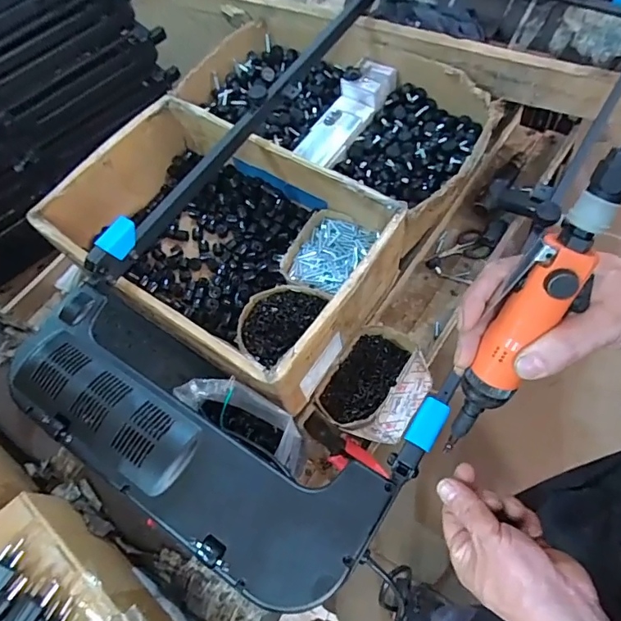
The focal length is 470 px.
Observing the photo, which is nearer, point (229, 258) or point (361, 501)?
point (361, 501)

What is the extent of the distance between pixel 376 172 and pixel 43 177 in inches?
45.05

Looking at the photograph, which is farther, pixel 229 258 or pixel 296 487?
pixel 229 258

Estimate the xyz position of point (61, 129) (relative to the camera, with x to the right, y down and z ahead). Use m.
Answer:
(-0.763, -0.557, 1.476)

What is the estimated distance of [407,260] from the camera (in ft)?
2.91

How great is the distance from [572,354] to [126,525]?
503mm

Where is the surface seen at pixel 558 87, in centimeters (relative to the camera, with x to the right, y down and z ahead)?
(45.7, -41.1, 86.8)

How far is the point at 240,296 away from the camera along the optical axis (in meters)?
0.81

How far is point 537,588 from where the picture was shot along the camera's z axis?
0.35 m

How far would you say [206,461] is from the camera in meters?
0.52

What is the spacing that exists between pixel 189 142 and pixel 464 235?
0.59 meters

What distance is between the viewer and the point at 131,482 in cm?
51.0

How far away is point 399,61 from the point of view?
0.96m

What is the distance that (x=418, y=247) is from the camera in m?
0.90

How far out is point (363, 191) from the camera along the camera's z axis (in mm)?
737

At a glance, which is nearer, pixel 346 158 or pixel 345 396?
pixel 345 396

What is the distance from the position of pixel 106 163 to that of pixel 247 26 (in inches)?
18.70

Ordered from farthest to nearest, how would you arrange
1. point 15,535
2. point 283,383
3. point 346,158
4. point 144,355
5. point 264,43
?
point 264,43 → point 346,158 → point 144,355 → point 283,383 → point 15,535

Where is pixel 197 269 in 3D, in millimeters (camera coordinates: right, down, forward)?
(-215, -78, 903)

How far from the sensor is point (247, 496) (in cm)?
49.8

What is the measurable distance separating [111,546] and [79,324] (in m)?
0.27

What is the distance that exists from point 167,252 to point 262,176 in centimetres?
23.5

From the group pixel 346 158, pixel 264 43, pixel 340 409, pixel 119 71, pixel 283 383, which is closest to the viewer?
pixel 283 383
